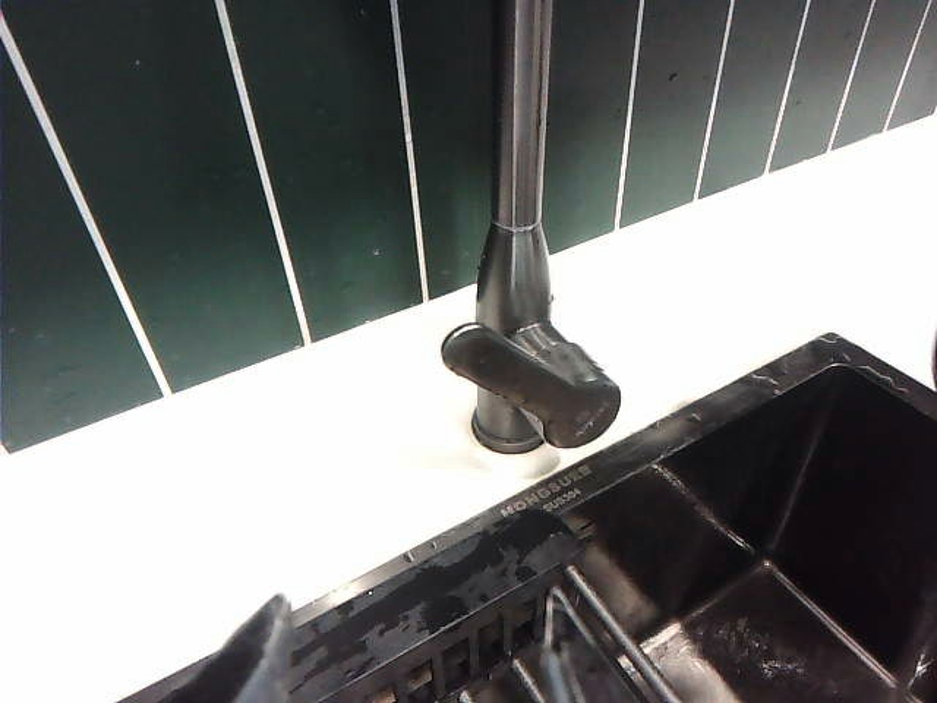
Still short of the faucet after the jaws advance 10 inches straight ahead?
No
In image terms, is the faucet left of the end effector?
No
